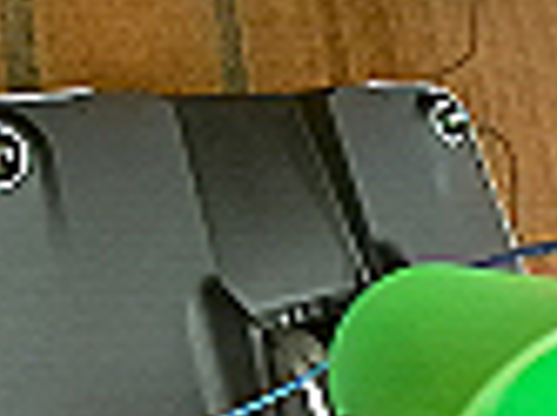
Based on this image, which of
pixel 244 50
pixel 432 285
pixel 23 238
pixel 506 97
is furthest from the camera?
pixel 506 97

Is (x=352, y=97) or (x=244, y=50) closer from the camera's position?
(x=352, y=97)

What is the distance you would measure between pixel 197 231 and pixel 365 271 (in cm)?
20.3

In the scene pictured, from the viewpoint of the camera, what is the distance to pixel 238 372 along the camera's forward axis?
505mm

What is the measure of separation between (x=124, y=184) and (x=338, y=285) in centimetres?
23.8

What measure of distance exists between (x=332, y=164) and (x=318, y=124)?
48 millimetres

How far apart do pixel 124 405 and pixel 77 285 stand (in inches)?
3.92

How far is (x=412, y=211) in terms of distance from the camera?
27.37 inches

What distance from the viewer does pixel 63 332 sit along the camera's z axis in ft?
1.51

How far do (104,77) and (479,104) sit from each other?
80.9 centimetres

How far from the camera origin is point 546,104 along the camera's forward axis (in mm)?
1432

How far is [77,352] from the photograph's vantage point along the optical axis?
461mm

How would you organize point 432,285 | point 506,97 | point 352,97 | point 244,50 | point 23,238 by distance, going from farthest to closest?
point 506,97
point 244,50
point 352,97
point 23,238
point 432,285

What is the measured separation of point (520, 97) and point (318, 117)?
2.890 feet

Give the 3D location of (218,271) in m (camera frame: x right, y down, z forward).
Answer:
(-0.053, 0.055, 0.527)

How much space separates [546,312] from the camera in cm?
12.9

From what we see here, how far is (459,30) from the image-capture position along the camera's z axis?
4.240ft

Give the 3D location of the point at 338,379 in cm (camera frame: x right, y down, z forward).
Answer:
(1.7, 4.8, 17.2)

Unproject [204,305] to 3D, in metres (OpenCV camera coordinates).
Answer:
(-0.062, 0.081, 0.509)

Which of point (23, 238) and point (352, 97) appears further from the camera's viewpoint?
point (352, 97)

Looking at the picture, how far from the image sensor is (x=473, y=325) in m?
0.14

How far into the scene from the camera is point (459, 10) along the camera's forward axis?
1.30 meters

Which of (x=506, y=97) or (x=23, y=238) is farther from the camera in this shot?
(x=506, y=97)
